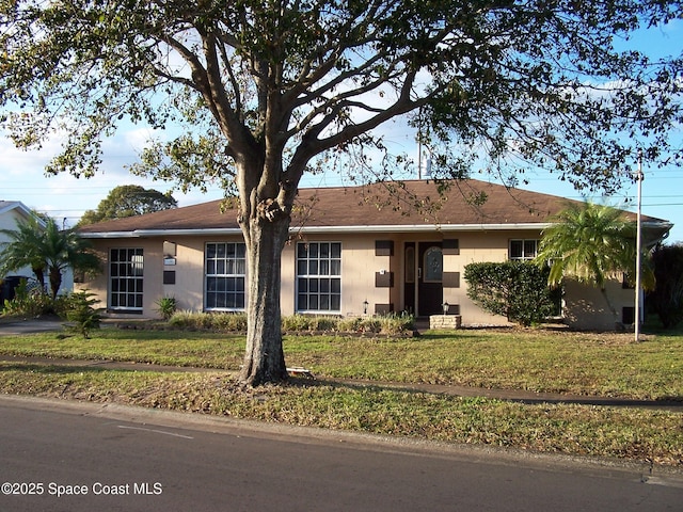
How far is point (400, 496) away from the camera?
561 cm

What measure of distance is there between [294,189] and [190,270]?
11655mm

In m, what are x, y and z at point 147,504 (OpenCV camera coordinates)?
(-1.54, 1.98, 5.34)

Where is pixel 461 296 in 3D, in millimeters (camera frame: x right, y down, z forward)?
(3166, 1055, 17688)

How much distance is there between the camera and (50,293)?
878 inches

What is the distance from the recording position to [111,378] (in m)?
10.4

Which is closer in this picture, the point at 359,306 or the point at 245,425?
the point at 245,425

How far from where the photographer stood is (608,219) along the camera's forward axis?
1568cm

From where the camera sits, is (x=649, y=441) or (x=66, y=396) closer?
(x=649, y=441)

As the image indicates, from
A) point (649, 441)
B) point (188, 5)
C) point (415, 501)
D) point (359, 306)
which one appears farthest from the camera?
point (359, 306)

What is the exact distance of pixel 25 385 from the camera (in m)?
10.0

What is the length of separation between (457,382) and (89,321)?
8.93 m

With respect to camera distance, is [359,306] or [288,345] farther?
[359,306]

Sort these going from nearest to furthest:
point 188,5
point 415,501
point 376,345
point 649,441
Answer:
1. point 415,501
2. point 649,441
3. point 188,5
4. point 376,345

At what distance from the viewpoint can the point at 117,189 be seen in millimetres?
54156

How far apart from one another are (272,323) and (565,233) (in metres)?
9.11

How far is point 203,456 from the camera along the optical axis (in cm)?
675

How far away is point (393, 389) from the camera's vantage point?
950 centimetres

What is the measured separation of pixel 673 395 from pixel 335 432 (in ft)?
16.5

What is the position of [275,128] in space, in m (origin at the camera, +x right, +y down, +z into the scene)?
(-0.88, -1.71, 9.00)

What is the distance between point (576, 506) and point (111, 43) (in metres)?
7.16

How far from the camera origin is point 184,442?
23.9 ft

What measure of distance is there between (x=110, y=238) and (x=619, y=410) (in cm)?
1724
